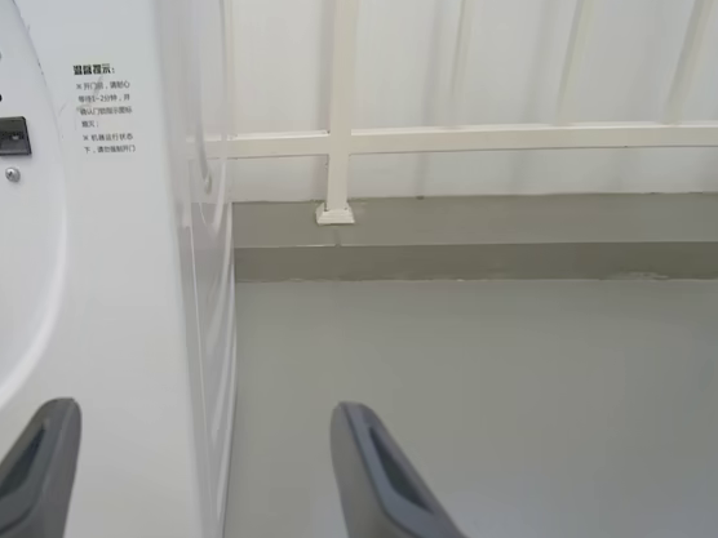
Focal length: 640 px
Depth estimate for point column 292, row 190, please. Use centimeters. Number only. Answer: 122.0
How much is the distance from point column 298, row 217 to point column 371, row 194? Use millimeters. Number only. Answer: 165
